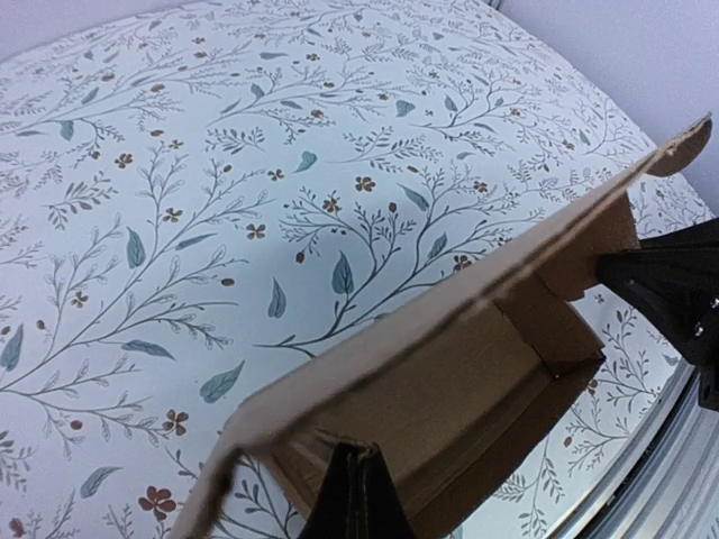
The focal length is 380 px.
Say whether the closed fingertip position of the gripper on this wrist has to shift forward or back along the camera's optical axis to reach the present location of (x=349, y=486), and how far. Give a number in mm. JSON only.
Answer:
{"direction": "back", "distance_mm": 21}

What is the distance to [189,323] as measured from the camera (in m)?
0.210

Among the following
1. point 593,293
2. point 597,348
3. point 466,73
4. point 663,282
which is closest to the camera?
point 663,282

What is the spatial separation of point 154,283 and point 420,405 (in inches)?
7.03

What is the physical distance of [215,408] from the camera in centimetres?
18.9

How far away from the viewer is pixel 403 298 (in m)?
0.246

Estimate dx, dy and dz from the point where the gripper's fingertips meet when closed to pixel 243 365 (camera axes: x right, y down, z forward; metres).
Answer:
(-0.064, 0.005, 0.112)

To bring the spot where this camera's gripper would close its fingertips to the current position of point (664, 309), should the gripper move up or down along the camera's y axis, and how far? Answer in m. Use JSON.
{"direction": "up", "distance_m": 0.030}

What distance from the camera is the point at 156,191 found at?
255mm

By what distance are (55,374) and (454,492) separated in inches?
9.63

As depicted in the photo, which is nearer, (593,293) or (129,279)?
(129,279)

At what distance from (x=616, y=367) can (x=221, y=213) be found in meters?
0.320

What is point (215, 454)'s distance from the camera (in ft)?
0.575

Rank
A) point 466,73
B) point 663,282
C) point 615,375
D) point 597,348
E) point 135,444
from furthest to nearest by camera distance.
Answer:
point 466,73, point 615,375, point 597,348, point 135,444, point 663,282

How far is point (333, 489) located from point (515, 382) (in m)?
0.195

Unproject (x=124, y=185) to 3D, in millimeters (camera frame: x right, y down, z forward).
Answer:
(-177, -59, 252)

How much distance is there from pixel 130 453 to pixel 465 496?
7.31 inches

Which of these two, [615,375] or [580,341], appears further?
[615,375]

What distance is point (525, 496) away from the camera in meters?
0.187

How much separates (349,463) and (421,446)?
0.138m

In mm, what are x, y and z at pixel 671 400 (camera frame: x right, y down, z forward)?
(276, 119, 241)

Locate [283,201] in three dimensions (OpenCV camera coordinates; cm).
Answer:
(-5.2, -4.5, 26.9)

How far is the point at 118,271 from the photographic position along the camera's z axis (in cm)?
21.7

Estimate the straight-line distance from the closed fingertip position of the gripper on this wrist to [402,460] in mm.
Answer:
117

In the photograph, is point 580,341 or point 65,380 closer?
point 65,380

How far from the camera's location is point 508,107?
0.407 meters

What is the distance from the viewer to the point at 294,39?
403 mm
